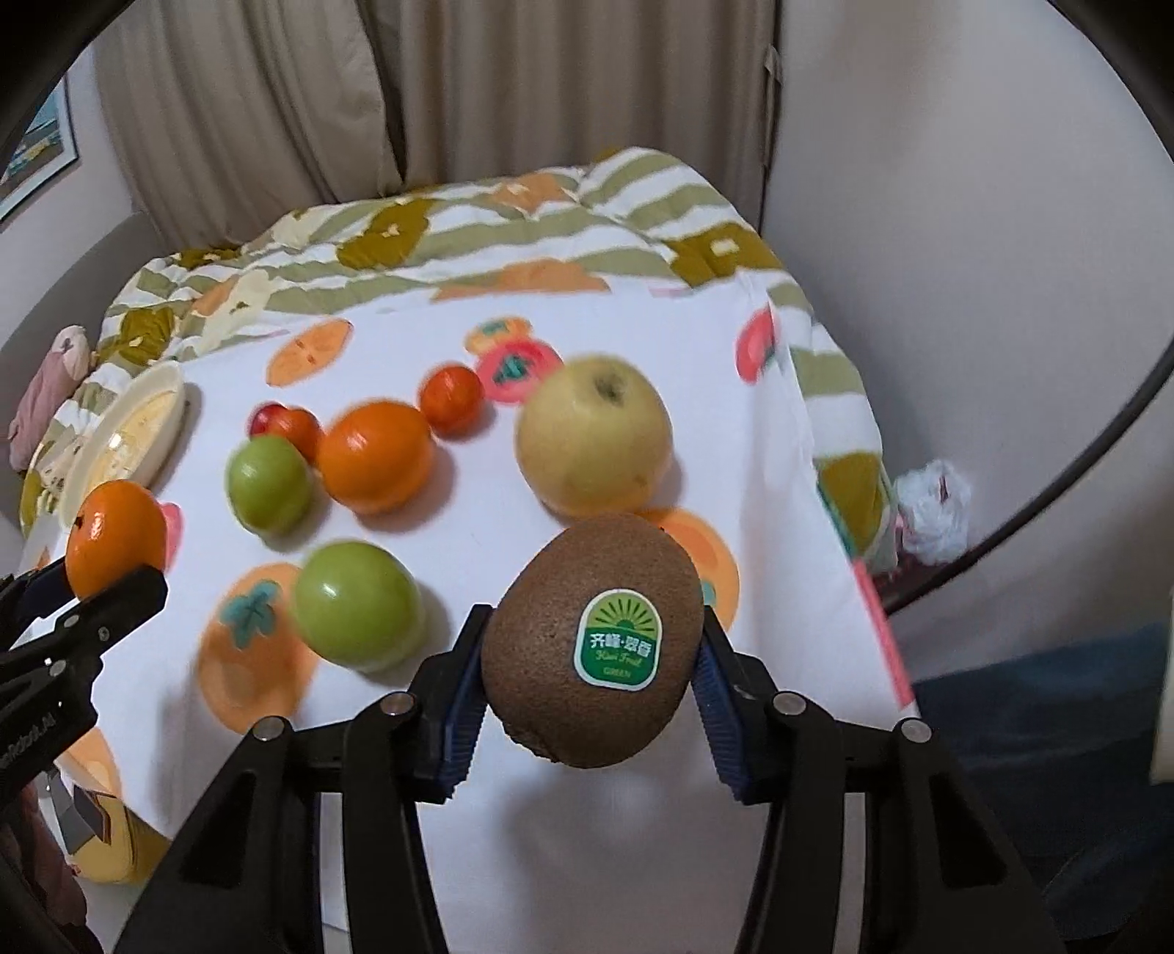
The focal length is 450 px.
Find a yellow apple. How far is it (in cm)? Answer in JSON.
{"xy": [593, 435], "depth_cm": 17.3}
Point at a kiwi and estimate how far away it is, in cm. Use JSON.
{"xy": [588, 650], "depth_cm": 8.6}
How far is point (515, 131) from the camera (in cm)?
92.5
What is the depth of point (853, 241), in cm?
68.2
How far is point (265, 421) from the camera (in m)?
0.233
